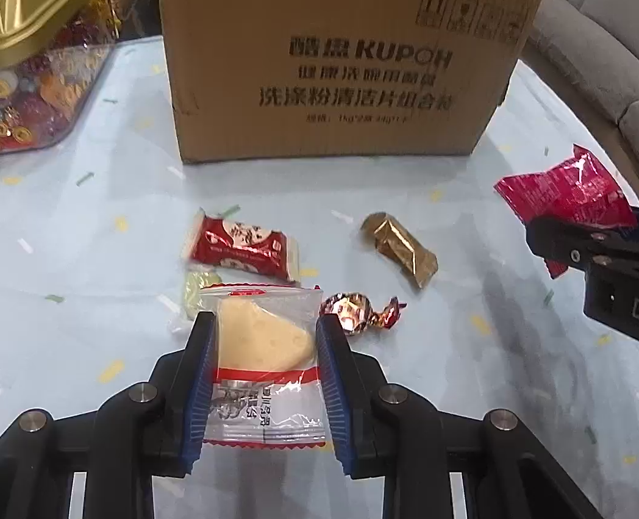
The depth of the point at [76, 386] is 6 inches.
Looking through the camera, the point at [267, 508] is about 6 inches away.
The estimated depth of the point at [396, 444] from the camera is 3 inches.
